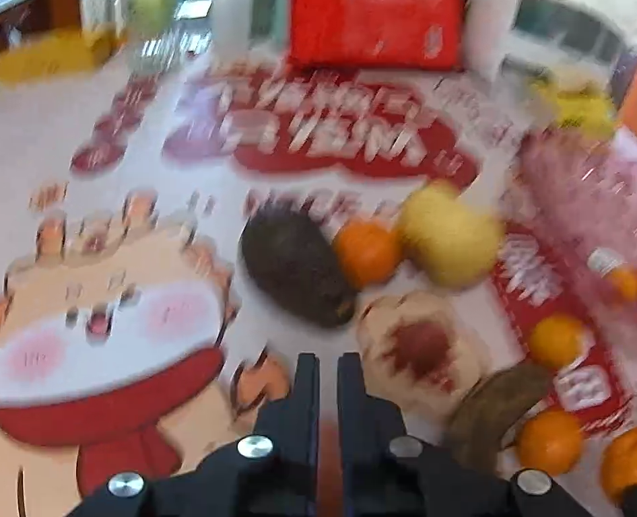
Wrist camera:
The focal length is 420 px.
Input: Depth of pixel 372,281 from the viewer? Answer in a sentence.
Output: Pixel 372,281 sits 0.257m from the camera.
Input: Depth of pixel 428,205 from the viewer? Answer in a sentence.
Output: Pixel 428,205 sits 0.250m from the camera.
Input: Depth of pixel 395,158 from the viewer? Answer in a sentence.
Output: Pixel 395,158 sits 0.396m from the camera.
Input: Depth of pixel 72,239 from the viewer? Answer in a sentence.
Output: Pixel 72,239 sits 0.269m from the camera.
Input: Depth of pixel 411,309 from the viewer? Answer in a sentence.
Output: Pixel 411,309 sits 0.263m from the camera.
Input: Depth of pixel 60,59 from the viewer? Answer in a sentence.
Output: Pixel 60,59 sits 0.468m from the camera.
